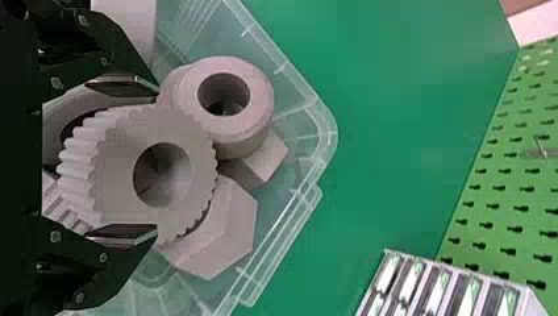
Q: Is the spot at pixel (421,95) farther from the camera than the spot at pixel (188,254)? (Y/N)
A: Y.
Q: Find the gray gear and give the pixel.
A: (112,173)
